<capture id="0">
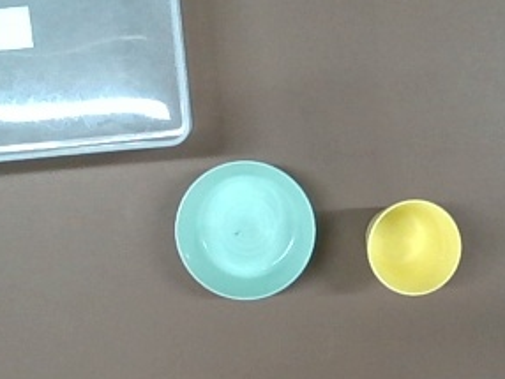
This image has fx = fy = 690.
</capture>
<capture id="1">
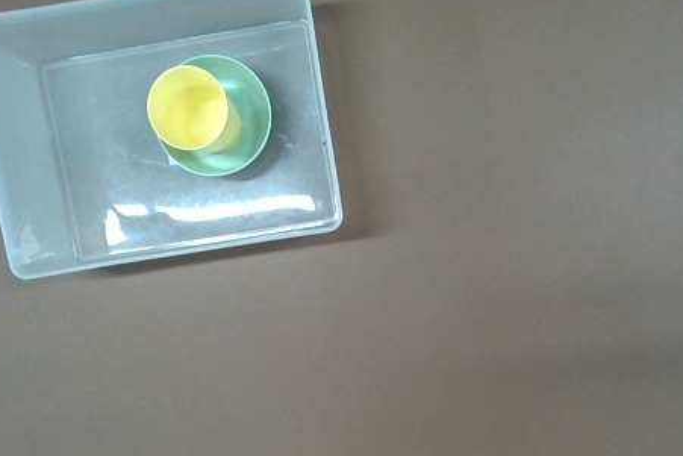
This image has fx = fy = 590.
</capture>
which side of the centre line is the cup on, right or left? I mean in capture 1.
Left.

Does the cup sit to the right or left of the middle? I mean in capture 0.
Right.

